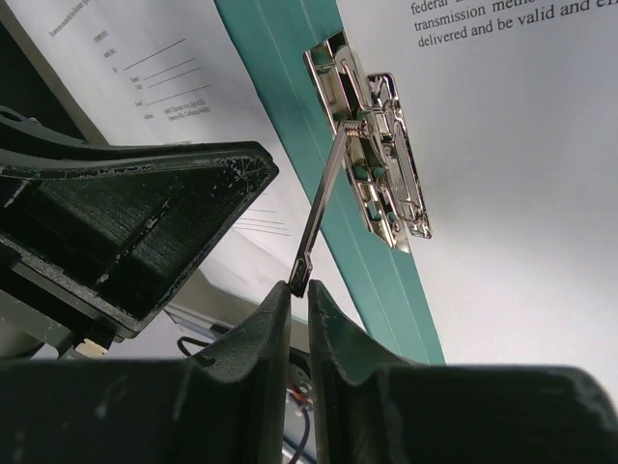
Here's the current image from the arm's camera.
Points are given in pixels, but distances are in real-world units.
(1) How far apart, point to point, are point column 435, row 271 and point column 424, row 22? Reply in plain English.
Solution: Close to 10.4 cm.
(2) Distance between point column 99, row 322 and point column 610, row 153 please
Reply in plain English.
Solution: Roughly 17.2 cm.
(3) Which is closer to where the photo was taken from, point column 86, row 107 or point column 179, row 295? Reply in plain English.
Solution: Looks like point column 86, row 107.
